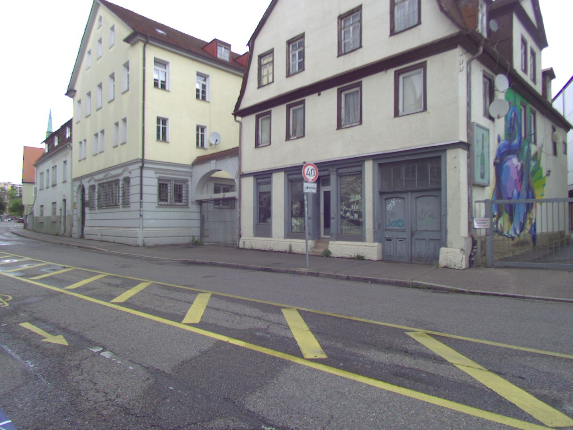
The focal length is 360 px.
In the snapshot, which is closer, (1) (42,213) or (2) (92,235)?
(2) (92,235)

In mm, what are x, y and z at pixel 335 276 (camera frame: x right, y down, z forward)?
(1314, 1626, 9956)

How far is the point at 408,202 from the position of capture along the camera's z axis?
12.2 meters

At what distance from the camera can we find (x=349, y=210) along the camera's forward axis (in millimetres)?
13702

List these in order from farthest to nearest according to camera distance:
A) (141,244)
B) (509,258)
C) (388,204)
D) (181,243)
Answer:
(181,243)
(141,244)
(509,258)
(388,204)

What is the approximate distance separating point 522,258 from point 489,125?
15.3 ft

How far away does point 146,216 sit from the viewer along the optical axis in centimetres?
1872

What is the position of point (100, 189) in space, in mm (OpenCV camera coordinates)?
(-12208, -1652, 22480)

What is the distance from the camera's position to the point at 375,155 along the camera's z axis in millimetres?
12651

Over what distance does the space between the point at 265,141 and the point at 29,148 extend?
56661 millimetres

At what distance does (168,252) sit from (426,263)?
36.0 feet

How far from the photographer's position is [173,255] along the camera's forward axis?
15.3 metres

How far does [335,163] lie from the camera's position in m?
13.8

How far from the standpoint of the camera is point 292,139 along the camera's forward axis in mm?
15468

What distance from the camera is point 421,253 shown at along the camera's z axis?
11.9 m

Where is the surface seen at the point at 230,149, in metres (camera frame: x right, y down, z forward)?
(-2.97, -3.34, 18.63)

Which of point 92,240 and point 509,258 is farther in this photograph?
point 92,240

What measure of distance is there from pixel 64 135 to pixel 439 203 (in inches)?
1323

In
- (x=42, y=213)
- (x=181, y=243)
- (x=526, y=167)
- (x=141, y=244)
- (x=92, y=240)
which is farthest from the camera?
(x=42, y=213)

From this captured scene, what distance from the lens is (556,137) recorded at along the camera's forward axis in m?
19.5

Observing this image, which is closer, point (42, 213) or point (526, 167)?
point (526, 167)

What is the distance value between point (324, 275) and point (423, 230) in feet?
12.8

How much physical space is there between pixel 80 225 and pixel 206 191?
1167 cm
